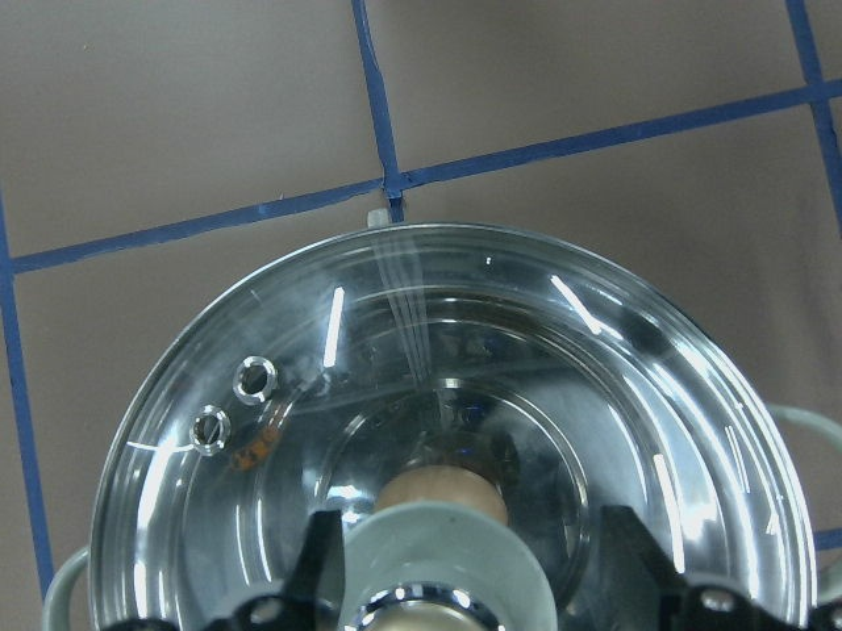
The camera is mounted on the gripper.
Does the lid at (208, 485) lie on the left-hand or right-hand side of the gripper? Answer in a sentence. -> Aligning the TCP with the lid at (208, 485) requires a shift to the left.
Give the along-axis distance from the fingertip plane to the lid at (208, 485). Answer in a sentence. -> The approach depth from the fingertips to the lid at (208, 485) is about 74 millimeters.
